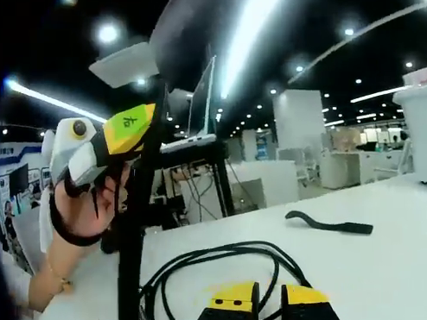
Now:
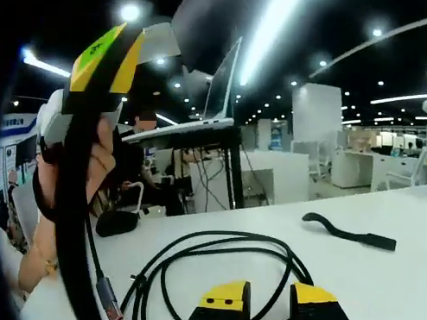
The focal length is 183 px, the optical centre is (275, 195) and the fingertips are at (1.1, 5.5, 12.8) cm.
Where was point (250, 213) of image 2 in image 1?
[238, 220]
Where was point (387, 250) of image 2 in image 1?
[364, 234]
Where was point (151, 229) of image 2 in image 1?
[151, 243]
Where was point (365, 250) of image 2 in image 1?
[343, 238]
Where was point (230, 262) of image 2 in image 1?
[223, 265]
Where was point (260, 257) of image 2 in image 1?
[252, 259]
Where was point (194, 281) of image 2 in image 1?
[192, 285]
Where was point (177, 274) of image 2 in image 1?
[177, 283]
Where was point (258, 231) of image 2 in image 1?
[246, 235]
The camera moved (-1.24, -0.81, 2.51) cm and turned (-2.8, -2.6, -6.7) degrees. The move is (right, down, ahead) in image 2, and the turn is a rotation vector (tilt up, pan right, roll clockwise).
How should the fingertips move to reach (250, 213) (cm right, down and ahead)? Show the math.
Match in image 1: (238, 220)
Lens distortion: small
With the camera's turn undone = (238, 220) rotated by (2.8, 2.6, 6.7) degrees = (245, 207)
Disparity in y = 207 - 213 = -6 px, too small to triangulate
Depth ≈ 33.3 cm
Right of the camera = (x - centre x) · depth / focal length = (250 - 275) · 33.3 / 183 = -4.5 cm
Down from the camera = (y - centre y) · depth / focal length = (213 - 195) · 33.3 / 183 = 3.3 cm
From the fingertips = (right, down, depth) - fingertips = (-4.5, 3.3, 33.3) - (1.1, 5.5, 12.8) = (-5.6, -2.2, 20.5) cm
Between the fingers? no
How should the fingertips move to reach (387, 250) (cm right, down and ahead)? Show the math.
Match in image 1: (364, 234)
Lens distortion: too large to triangulate
Depth ≈ 18.9 cm
Right of the camera ≈ 14.0 cm
Down from the camera ≈ 6.9 cm
From the fingertips = (right, down, depth) - fingertips = (14.0, 6.9, 18.9) - (1.1, 5.5, 12.8) = (12.9, 1.4, 6.1) cm
Between the fingers? no
